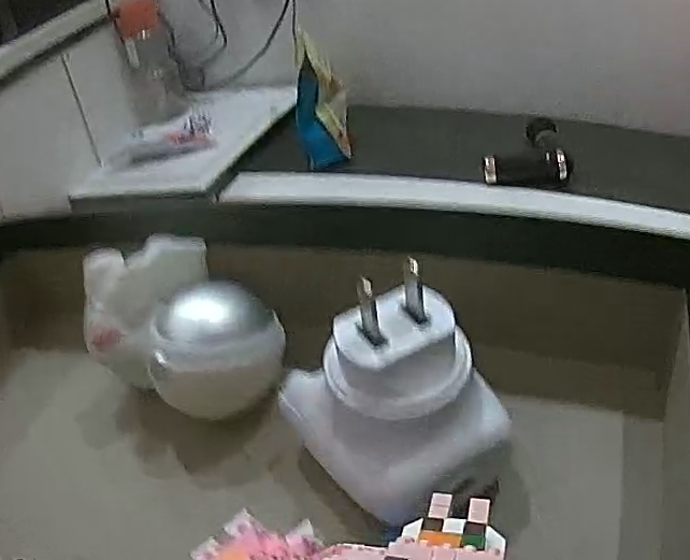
Checking: how far is the spot at pixel column 577, row 210 from my camera right now?
Answer: 33.9 inches
I'd like the distance from the camera to the spot at pixel column 243, row 411.
Answer: 8.7 inches
How far is the spot at pixel column 429, row 70 from where the picture was taken?
Answer: 45.9 inches
In this picture, how far from the camera is the spot at pixel column 379, row 276?
Answer: 8.7 inches
Which one is closer to the lens, the spot at pixel column 667, row 439 or the spot at pixel column 282, row 47, in this image?
Answer: the spot at pixel column 667, row 439
Let me know whether the spot at pixel column 311, row 435 is farther from the camera than 3 inches.
Answer: yes
